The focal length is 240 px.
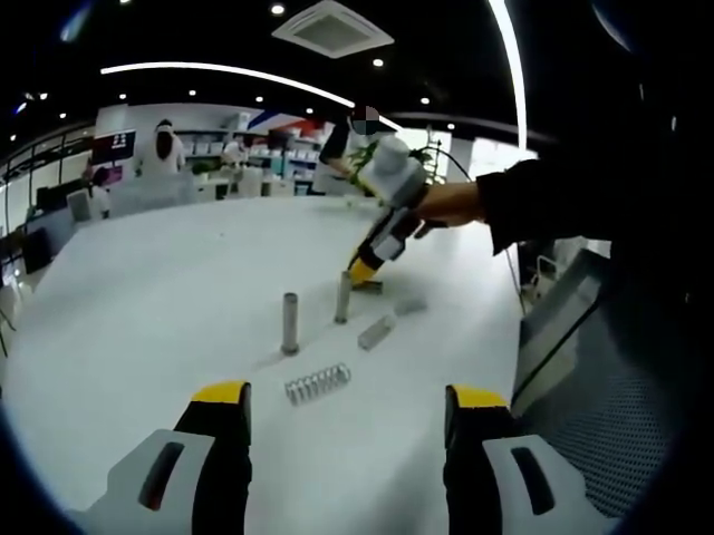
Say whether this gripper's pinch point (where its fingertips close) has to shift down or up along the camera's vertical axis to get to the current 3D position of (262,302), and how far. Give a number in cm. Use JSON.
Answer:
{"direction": "up", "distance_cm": 2.6}

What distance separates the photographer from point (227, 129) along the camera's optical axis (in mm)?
3319

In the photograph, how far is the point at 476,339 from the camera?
10.27 inches

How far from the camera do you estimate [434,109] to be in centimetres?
378.4

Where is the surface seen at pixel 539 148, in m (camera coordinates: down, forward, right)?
(-2.557, 3.146, 3.713)

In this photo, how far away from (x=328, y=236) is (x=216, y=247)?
0.272 m

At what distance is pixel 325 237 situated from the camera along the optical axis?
0.568m

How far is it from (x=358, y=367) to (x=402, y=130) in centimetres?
589.2

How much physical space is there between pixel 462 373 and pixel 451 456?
160mm

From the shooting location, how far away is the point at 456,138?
4264 mm

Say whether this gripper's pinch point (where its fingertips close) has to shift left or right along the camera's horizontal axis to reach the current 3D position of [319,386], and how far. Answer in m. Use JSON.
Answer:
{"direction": "left", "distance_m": 0.032}

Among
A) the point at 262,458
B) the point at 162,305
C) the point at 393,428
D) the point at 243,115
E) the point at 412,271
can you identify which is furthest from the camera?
the point at 243,115

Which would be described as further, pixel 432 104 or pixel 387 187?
pixel 432 104

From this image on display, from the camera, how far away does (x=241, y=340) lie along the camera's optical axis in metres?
0.203

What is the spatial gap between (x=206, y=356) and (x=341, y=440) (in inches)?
5.36

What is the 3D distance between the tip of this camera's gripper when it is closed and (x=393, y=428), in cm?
6.4

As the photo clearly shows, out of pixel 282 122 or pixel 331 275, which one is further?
pixel 282 122

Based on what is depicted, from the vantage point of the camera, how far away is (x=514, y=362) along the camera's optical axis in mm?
223

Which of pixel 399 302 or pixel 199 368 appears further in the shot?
pixel 399 302

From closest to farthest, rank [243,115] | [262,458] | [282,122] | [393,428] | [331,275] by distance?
[262,458] → [393,428] → [331,275] → [243,115] → [282,122]

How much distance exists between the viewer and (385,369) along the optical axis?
202mm

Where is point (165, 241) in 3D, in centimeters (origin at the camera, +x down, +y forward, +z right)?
(-7.8, 40.8, -43.2)

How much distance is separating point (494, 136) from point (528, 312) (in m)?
5.249

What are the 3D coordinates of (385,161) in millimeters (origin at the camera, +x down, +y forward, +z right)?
(-132, 249, 35)

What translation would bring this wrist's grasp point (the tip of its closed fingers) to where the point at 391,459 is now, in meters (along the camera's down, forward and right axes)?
(0.063, 0.004, 0.020)

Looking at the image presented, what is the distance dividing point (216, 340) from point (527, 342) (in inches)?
15.38

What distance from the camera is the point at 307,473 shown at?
0.339 ft
